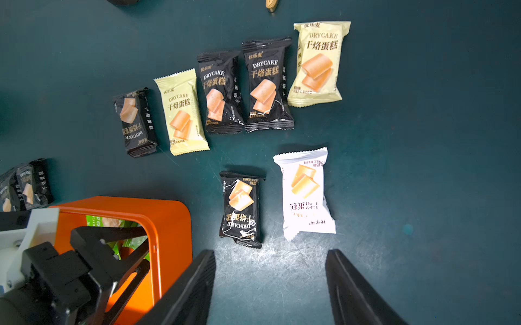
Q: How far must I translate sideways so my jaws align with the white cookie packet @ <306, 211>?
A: 46 mm to the right
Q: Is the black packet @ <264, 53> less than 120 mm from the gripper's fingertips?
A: Nope
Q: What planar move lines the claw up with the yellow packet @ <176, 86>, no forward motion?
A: 107 mm to the left, then 64 mm up
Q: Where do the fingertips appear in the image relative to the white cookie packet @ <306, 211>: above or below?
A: Below
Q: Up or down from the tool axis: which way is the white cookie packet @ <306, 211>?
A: Down
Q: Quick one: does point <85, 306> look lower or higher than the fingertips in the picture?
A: Lower
